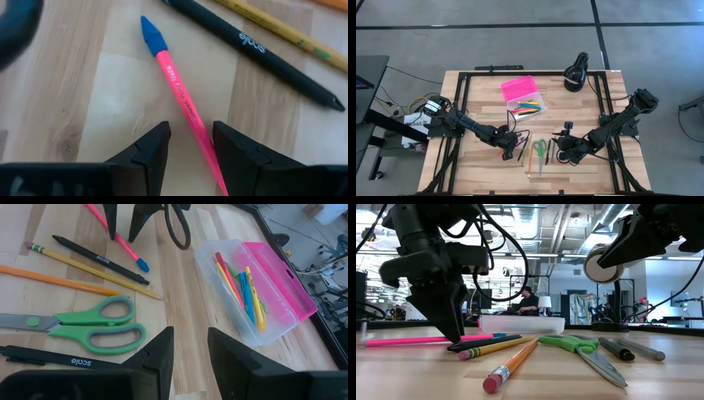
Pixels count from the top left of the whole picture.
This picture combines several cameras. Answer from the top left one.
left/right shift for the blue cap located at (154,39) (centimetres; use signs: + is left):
2
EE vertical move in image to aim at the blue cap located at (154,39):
up
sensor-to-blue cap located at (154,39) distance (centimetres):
9
